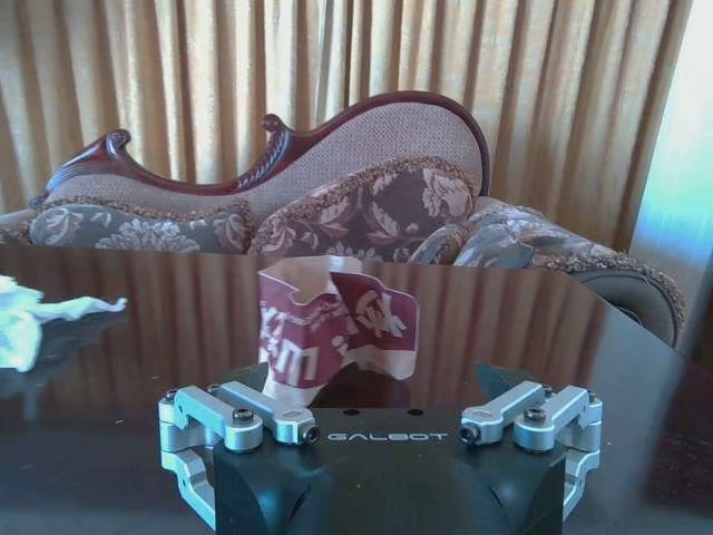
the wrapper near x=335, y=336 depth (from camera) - 0.24 m
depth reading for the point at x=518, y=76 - 2.04 m
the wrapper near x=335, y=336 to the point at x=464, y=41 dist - 2.10 m
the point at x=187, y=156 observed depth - 2.09 m
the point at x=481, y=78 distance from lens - 2.04 m
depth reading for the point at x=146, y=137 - 2.04 m
